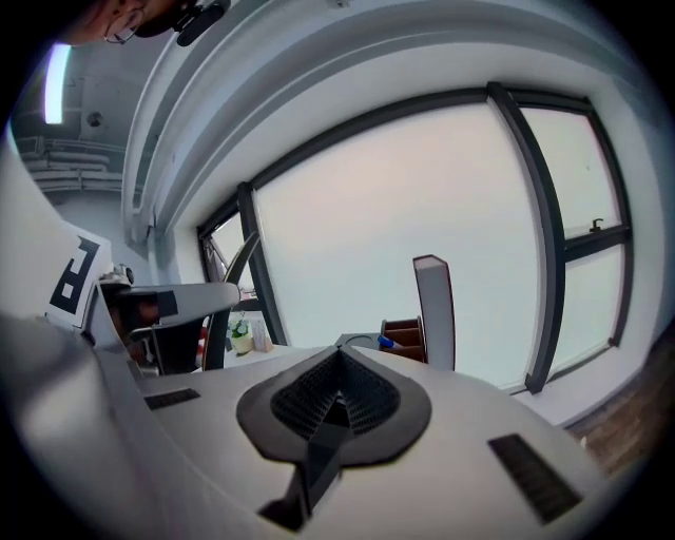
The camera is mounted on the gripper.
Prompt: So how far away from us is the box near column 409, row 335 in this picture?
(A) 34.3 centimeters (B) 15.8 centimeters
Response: (A)

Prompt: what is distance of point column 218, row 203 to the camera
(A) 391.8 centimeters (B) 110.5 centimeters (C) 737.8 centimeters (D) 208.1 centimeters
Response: (B)

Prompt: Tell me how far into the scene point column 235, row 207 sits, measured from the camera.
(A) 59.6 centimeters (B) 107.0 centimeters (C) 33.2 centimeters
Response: (B)

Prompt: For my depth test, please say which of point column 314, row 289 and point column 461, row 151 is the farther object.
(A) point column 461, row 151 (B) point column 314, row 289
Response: (B)

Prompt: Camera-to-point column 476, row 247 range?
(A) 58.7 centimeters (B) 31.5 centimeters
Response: (A)

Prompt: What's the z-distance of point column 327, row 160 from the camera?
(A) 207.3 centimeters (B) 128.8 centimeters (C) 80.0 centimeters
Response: (C)

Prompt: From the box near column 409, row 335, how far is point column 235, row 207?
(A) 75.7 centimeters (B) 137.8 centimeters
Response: (B)

